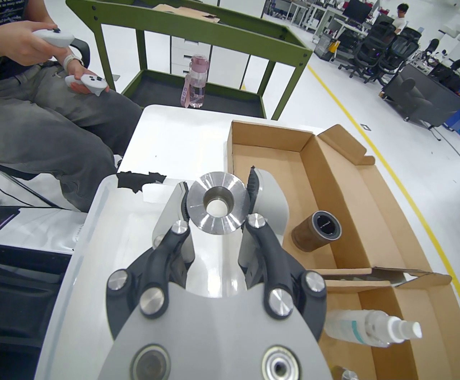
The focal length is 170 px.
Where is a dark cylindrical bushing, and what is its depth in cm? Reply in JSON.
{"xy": [321, 227], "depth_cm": 29.3}
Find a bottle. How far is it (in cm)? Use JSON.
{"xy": [371, 328], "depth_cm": 17.5}
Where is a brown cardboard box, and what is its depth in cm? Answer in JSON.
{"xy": [328, 172], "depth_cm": 36.6}
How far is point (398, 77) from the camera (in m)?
2.699
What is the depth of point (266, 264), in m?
0.071
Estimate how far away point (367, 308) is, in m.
0.261
